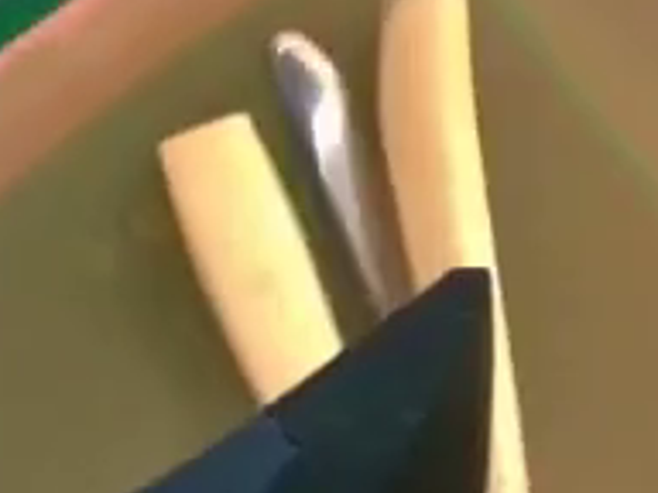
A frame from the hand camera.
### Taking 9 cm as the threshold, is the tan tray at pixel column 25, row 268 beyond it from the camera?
Yes.

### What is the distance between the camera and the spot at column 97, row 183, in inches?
Somewhere near 8.9 in.

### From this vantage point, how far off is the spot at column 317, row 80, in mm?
222 mm.

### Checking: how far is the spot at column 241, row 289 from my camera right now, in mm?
Close to 212 mm.

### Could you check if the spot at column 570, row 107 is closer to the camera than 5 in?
No.

